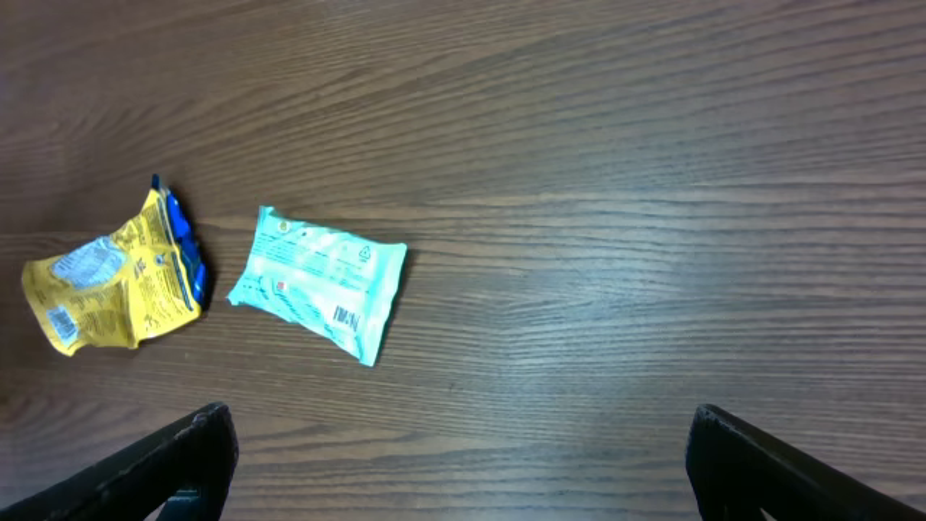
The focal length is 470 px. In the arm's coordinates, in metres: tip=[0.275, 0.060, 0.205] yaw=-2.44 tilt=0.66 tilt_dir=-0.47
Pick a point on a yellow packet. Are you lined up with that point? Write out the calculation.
Yellow packet: at (113, 294)
Where the gripper would land if it went straight down: (557, 370)
Gap right in the image: about -0.379 m
Gap up in the image: about 0.055 m
Image right, in the arm's axes = (cos(yaw), sin(yaw)) = (cos(-2.44), sin(-2.44)) = (-0.764, -0.645)
Image up, in the arm's axes = (-sin(yaw), cos(yaw)) = (0.645, -0.764)
Move = gap right * image right + gap up * image up = -0.379 * (-0.764, -0.645) + 0.055 * (0.645, -0.764) = (0.325, 0.202) m
Goal = tip + move = (0.275, 0.060) + (0.325, 0.202) = (0.600, 0.262) m
Length of the move = sqrt(0.325^2 + 0.202^2) = 0.383 m
Lined up (within 0.02 m)? 0.383 >= 0.02, so no
